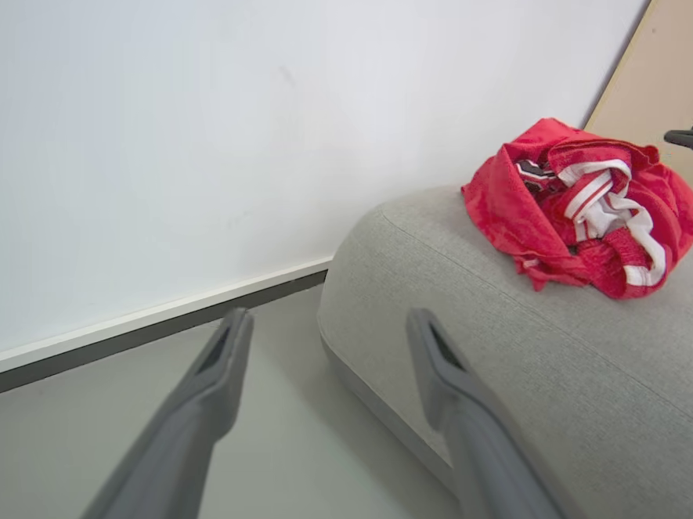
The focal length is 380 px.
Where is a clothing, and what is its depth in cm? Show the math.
Pixel: (579, 205)
Opposite edges: (518, 137), (659, 287)
Apparent size = sqrt((659 - 518)**2 + (287 - 137)**2) = 206 px
True size ~ 20.5 cm
Distance from the camera = focal length * true size / apparent size = 380 * 20.5 / 206 = 37.8 cm
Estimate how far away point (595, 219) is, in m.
0.396
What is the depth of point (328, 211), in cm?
77.5
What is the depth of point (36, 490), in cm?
43.9
